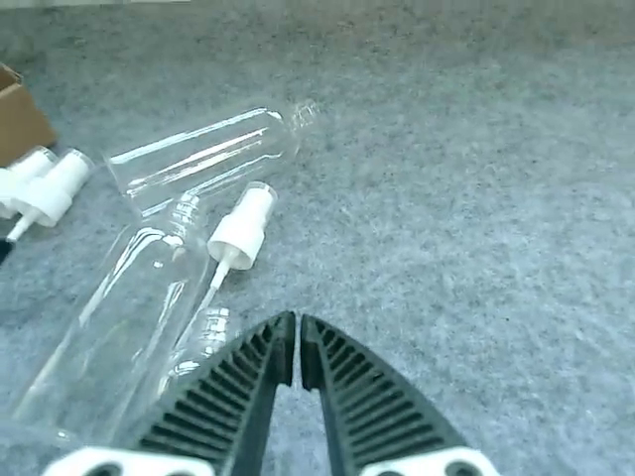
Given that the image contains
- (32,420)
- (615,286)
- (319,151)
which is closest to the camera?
(32,420)

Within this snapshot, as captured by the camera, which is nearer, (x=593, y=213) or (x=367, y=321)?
(x=367, y=321)

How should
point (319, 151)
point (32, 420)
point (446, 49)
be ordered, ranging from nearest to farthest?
point (32, 420) < point (319, 151) < point (446, 49)

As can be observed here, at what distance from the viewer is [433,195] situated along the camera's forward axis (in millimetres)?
237

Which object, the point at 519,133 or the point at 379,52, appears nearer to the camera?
the point at 519,133

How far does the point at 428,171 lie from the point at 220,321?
0.141m

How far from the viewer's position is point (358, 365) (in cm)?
10.4

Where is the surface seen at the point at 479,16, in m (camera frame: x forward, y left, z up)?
(0.345, -0.116, 0.171)

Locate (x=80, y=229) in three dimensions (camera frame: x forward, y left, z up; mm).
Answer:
(234, 130, 5)

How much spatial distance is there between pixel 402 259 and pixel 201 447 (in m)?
0.147

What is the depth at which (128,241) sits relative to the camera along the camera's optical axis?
0.748ft

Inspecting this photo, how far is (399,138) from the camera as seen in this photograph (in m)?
0.266

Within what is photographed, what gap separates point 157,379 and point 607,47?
353 millimetres

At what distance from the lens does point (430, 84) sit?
29.5 centimetres

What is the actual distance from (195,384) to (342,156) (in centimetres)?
18.5

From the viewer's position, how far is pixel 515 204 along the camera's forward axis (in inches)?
9.07

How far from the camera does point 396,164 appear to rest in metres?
0.252

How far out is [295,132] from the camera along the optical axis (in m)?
0.273

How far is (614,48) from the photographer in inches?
12.33

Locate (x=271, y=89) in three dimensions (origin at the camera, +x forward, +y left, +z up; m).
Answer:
(0.301, 0.039, 0.100)

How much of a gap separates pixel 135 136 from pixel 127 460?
0.806 feet

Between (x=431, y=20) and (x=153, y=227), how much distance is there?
0.259 meters

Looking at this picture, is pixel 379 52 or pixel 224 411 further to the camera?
pixel 379 52
